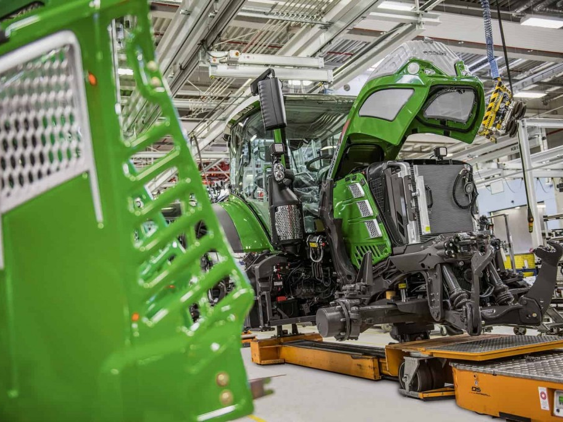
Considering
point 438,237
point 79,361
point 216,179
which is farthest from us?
point 216,179

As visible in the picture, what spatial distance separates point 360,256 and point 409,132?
52.0 inches

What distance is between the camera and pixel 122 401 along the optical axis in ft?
4.59

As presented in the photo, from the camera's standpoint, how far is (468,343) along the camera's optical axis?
4316 millimetres

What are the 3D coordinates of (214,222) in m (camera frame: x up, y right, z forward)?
(-0.04, -0.21, 1.60)

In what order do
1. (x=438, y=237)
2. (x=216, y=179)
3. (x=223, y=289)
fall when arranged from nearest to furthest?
1. (x=438, y=237)
2. (x=223, y=289)
3. (x=216, y=179)

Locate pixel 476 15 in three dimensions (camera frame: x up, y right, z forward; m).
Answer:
(3.70, 3.68, 9.78)

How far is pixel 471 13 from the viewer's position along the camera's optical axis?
9.72m

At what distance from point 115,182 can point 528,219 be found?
665 cm

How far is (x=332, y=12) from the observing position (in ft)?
21.2

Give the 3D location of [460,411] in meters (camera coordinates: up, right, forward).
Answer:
(-1.45, 1.29, 3.75)

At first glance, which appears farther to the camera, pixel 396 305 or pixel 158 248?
pixel 396 305

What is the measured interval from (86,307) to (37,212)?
298 mm

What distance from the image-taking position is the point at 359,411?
12.9 feet

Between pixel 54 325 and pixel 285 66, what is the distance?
6053mm

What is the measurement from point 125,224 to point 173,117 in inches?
14.2

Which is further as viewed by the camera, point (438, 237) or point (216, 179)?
point (216, 179)

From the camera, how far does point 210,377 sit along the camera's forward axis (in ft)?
4.89

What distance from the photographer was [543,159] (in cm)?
1114

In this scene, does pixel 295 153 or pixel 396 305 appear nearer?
pixel 396 305

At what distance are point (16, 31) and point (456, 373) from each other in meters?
3.61

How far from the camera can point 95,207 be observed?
1.45 metres

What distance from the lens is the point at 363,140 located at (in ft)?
17.3
